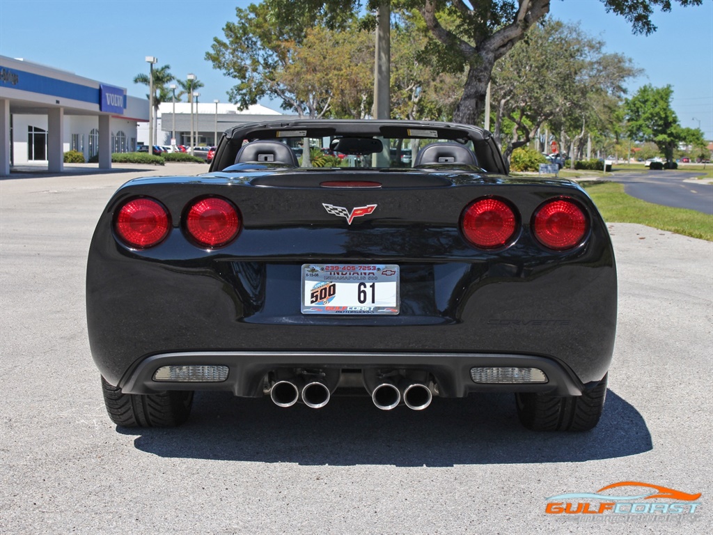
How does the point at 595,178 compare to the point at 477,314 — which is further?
the point at 595,178

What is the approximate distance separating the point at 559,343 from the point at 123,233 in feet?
5.82

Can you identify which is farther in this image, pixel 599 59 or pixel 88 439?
pixel 599 59

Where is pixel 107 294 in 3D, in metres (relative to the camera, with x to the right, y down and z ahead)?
(-0.98, 0.11, 3.49)

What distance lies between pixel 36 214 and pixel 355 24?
28.2m

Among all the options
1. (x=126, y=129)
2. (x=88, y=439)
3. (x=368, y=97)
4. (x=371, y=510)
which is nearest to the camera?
(x=371, y=510)

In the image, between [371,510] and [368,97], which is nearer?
[371,510]

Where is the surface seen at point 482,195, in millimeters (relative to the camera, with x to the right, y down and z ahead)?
(496, -283, 3465)

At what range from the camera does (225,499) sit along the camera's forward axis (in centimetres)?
330

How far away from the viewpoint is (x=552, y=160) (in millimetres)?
53312

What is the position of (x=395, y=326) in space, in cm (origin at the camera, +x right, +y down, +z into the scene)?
(15, 23, 339)

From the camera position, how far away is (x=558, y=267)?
3.46 m

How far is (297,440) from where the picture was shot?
158 inches

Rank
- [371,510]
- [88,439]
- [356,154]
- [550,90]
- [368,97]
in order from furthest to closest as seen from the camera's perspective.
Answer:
[368,97] → [550,90] → [356,154] → [88,439] → [371,510]

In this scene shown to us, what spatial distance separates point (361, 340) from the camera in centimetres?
341

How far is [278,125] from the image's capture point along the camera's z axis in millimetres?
5168

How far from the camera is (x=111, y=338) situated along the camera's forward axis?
3.50 m

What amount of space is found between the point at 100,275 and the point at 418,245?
1259 mm

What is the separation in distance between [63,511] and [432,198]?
5.86 ft

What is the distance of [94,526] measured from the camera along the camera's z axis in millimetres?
3035

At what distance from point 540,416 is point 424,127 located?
1.81 metres

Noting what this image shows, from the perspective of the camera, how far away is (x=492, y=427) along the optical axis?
4277 mm

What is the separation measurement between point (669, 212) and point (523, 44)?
20.6 m
